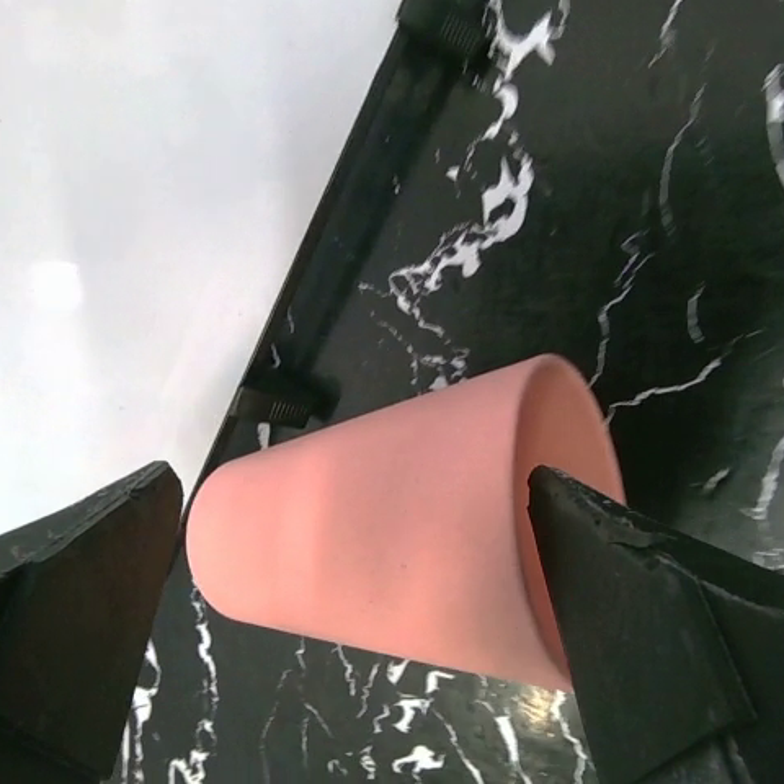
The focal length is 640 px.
**How far away is the pink cup near <394, 547> from the hand's fingertips?
Options: 38 mm | 67 mm | 121 mm | 21 mm**
21 mm

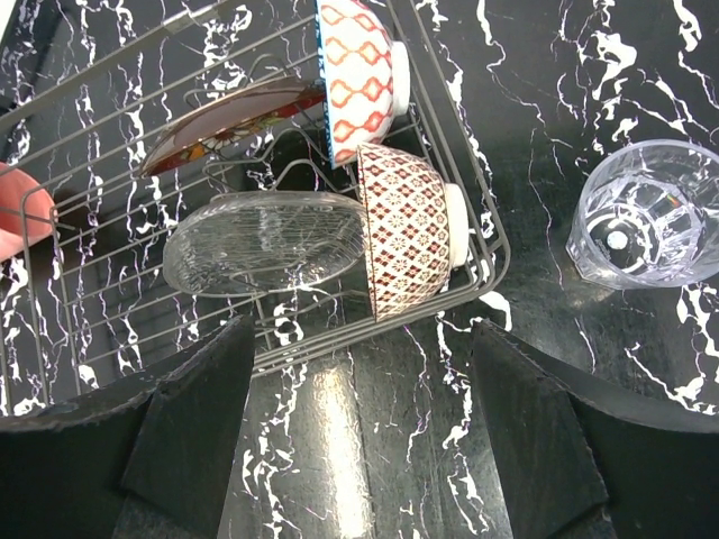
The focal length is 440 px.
**How far away is the red floral plate near <236, 118> from the hand's fingertips?
Options: 191 mm | 407 mm**
191 mm

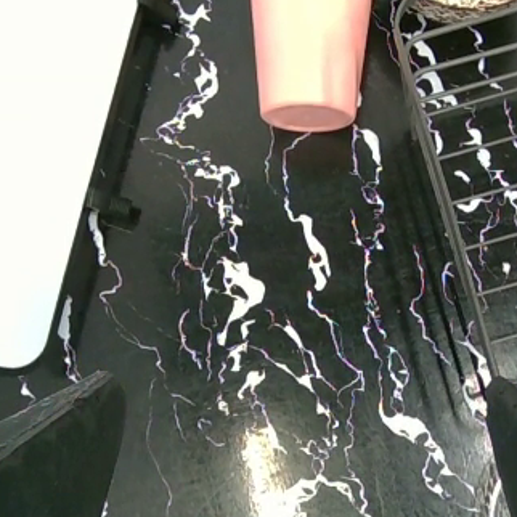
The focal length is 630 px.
**How far away is the pink plastic cup near <313, 12> from the hand's fingertips?
Options: 131 mm | 292 mm | 195 mm | 87 mm**
292 mm

